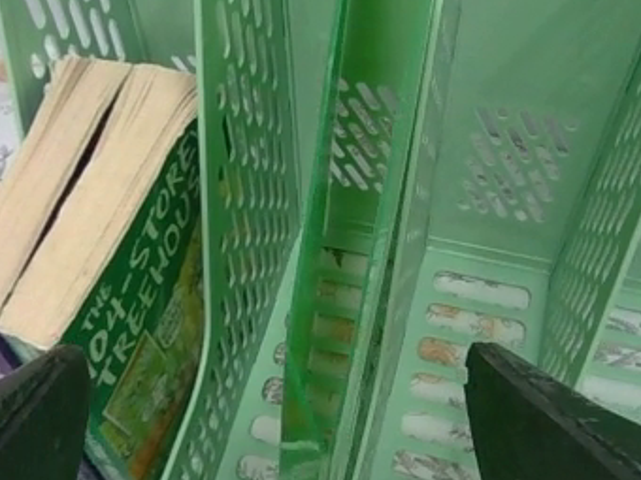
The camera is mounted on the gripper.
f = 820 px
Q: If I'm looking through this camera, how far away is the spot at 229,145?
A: 33.0 centimetres
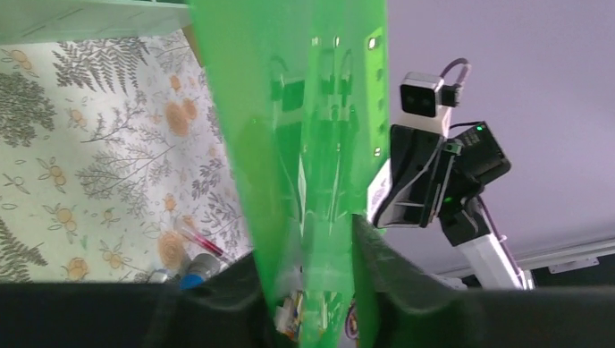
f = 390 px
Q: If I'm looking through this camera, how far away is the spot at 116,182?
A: 37.9 centimetres
